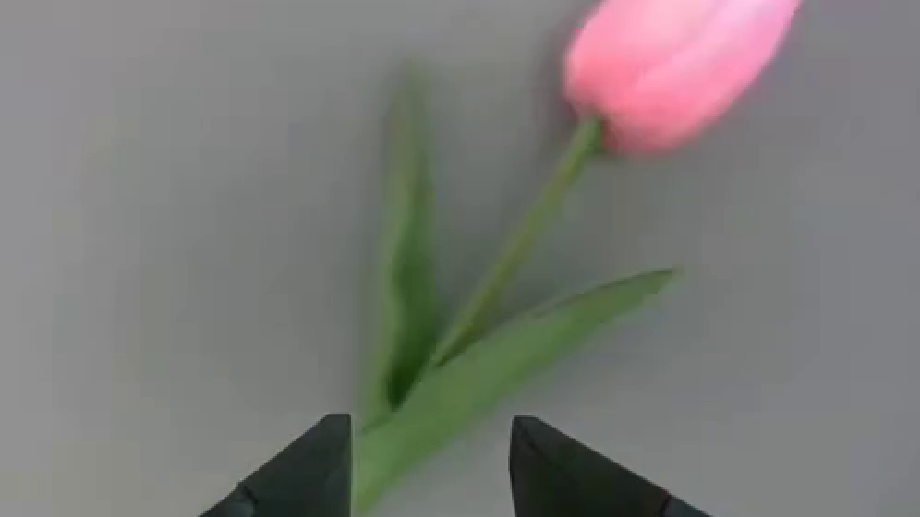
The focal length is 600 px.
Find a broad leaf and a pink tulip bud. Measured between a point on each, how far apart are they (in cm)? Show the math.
Broad leaf: pixel (460, 388), depth ≈ 13.9 cm
Pink tulip bud: pixel (665, 56), depth ≈ 10.7 cm
Offset in the image plane ≈ 7.1 cm
Depth offset = 13.9 - 10.7 = 3.2 cm
Distance = √(offset in the image plane² + depth offset²) = √(7.1² + 3.2²) = 7.8 cm
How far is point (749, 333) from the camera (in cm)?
15.0
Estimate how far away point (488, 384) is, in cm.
14.0
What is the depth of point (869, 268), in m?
0.145
